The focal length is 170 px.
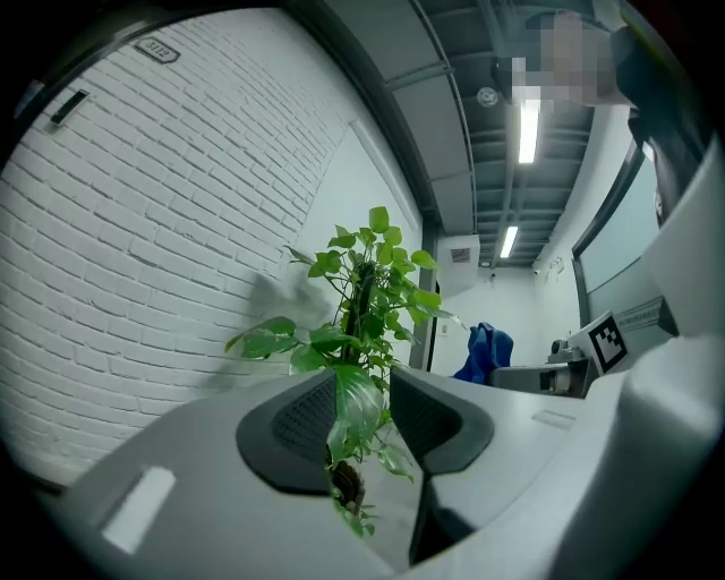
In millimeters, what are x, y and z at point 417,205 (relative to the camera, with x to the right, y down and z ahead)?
(1000, -1455, 2788)

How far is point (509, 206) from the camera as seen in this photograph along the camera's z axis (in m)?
2.240

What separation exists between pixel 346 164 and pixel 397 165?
126.5cm

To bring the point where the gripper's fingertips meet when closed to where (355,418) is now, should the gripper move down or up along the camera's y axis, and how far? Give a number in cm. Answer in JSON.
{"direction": "down", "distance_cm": 17.5}

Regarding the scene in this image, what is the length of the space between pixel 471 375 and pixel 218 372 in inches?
30.95

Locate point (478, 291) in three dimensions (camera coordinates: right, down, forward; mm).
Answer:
(3039, 119, 3911)

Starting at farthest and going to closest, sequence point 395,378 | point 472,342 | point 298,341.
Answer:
point 298,341 > point 472,342 > point 395,378

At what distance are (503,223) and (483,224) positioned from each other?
0.415 metres

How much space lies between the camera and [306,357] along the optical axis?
0.337 metres

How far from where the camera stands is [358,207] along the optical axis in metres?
1.273

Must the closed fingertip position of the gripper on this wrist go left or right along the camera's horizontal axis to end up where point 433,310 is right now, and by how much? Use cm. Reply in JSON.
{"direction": "right", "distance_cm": 20.5}

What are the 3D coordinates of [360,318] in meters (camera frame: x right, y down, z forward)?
(-0.002, 0.125, 0.663)

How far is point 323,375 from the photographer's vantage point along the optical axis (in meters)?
0.100

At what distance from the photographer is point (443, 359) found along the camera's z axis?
3.796 metres

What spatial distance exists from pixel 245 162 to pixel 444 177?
2.207m

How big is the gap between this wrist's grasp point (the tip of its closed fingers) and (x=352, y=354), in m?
0.567

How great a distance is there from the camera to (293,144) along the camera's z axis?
74.4cm

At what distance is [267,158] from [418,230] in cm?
251.0

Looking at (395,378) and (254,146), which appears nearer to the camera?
(395,378)

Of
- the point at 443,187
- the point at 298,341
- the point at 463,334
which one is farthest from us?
the point at 463,334

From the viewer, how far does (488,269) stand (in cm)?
395.9

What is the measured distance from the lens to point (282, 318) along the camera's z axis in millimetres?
560

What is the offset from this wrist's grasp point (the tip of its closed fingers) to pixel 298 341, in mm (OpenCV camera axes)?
(-191, 106, 359)

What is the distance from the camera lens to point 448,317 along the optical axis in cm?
47.3

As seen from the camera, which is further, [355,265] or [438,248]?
[438,248]

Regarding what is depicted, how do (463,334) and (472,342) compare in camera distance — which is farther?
(463,334)

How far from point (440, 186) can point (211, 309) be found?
8.651ft
